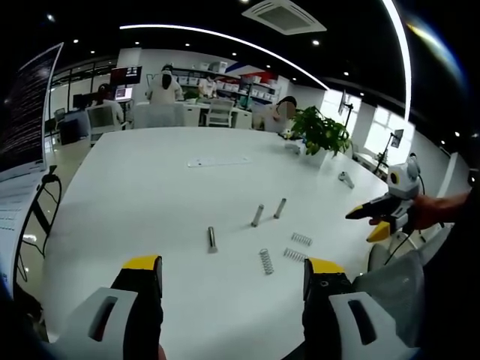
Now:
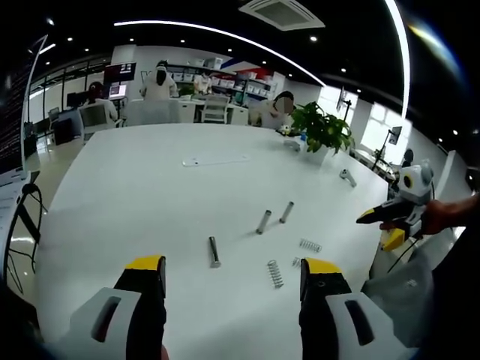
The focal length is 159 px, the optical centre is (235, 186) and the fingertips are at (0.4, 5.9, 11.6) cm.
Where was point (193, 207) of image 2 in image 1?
[194, 202]
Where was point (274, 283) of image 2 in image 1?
[264, 269]
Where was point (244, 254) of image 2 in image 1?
[239, 243]
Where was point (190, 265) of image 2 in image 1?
[189, 251]
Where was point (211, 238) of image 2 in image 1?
[209, 228]
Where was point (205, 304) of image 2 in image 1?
[200, 285]
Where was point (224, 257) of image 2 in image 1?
[221, 244]
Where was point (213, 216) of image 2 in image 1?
[212, 210]
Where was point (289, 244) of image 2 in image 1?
[281, 236]
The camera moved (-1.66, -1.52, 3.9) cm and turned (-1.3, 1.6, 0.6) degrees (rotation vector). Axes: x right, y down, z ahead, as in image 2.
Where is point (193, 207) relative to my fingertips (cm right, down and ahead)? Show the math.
Match in image 1: (194, 202)
Lens distortion: small
Without the rotation = (194, 202) rotated by (1.3, -1.6, -0.6) degrees = (189, 199)
Shift in y = 199 - 207 = -8 px, too small to triangulate
Estimated depth: about 34.7 cm
Right of the camera: about -9.6 cm
Down from the camera: about 4.7 cm
From the fingertips = (right, down, depth) - fingertips = (-9.6, 4.7, 34.7) - (0.4, 5.9, 11.6) = (-10.0, -1.2, 23.1) cm
Between the fingers? no
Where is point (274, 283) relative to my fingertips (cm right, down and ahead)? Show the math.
Match in image 1: (264, 269)
Lens distortion: too large to triangulate
Estimated depth: about 22.8 cm
Right of the camera: about 6.5 cm
Down from the camera: about 16.4 cm
From the fingertips = (right, down, depth) - fingertips = (6.5, 16.4, 22.8) - (0.4, 5.9, 11.6) = (6.1, 10.5, 11.2) cm
Between the fingers? no
